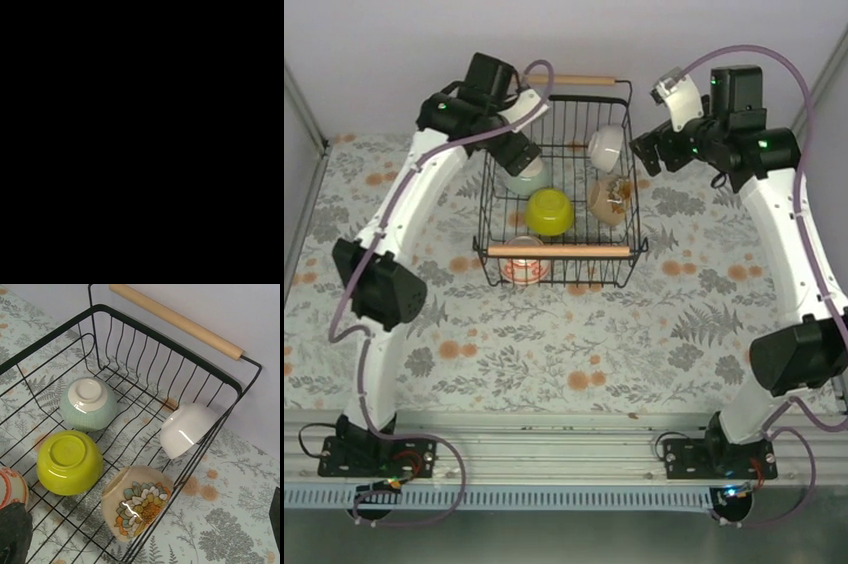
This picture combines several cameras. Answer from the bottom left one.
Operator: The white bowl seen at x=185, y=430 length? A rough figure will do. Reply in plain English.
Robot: Looks like 10 centimeters.
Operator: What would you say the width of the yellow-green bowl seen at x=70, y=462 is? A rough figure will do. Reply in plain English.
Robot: About 10 centimeters, judging by the image.
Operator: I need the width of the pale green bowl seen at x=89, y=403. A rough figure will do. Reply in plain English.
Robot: I'd put it at 10 centimeters.
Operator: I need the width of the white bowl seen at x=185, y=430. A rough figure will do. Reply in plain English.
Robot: 6 centimeters wide.
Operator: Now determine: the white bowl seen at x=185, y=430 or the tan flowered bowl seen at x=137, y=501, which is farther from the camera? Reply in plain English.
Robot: The white bowl lies farther out.
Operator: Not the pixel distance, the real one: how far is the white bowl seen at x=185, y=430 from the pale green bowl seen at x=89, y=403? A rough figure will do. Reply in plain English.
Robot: Roughly 18 centimeters.
